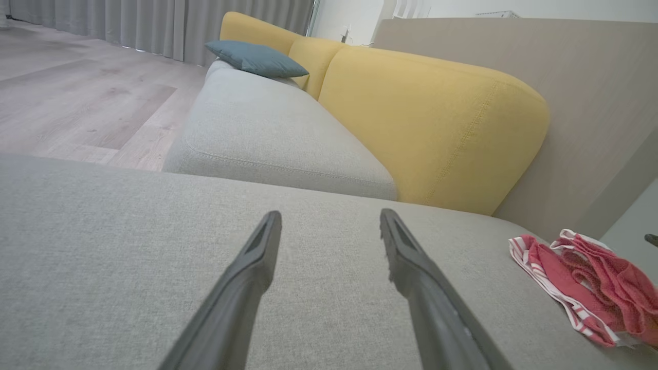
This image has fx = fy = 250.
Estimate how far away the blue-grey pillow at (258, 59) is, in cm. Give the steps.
Physical span ≈ 66.2 cm
Edges: (205, 44), (308, 73)
Apparent span = √((308 − 205)² + (73 − 44)²) = 107 px
Depth = focal length × physical span / apparent span = 250 × 66.2 / 107 = 154.7 cm
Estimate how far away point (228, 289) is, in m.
0.07
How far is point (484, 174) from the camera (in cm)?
65.4
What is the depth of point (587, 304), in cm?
30.6
